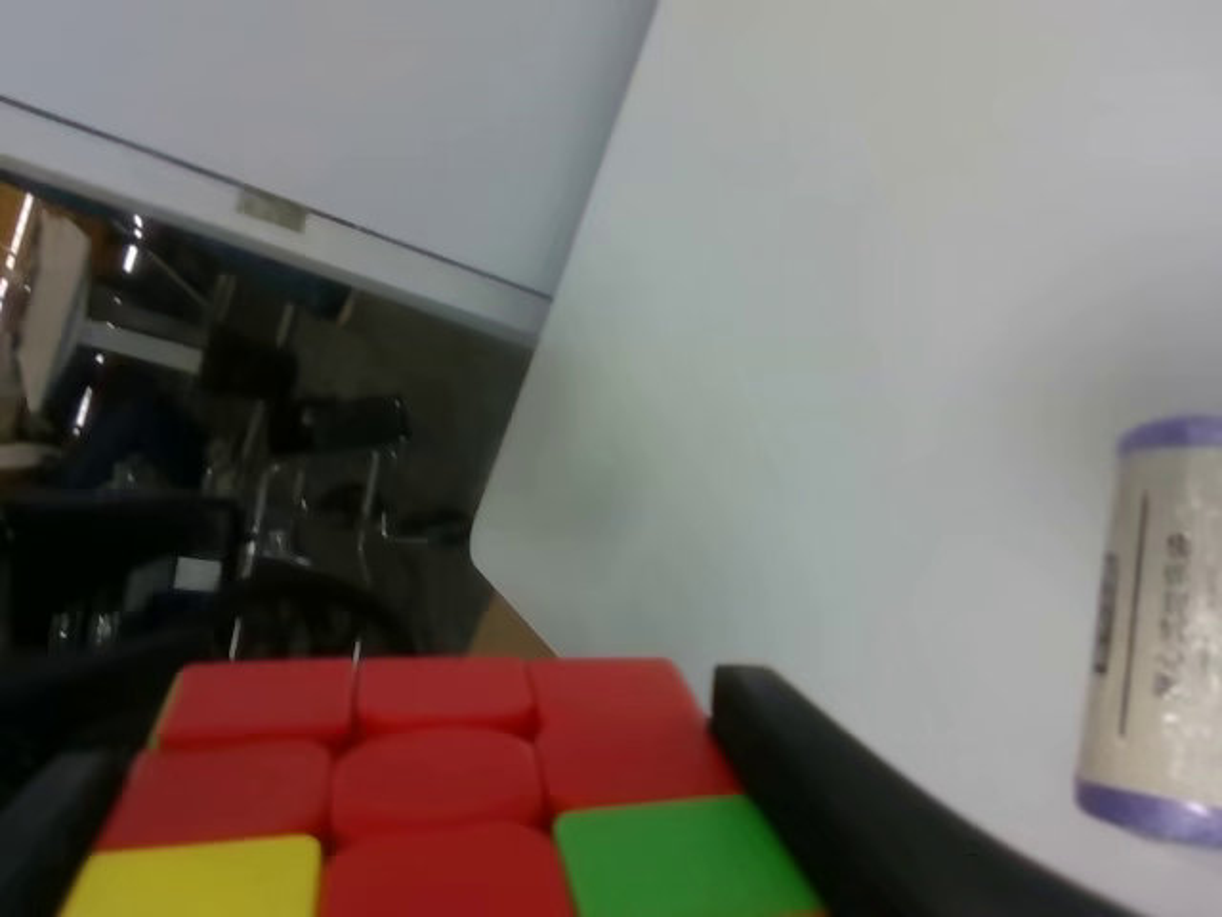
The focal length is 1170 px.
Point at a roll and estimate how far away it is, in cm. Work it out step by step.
Pixel: (1158, 629)
Edges: (1148, 423), (1148, 837)
Size in the image = 837 - 423 = 414 px
Physical size ≈ 12.5 cm
Depth = focal length * physical size / size in the image = 1170 * 12.5 / 414 = 35.3 cm
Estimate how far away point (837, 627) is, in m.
0.51
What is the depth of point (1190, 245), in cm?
41.2
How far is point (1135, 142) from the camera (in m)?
0.44
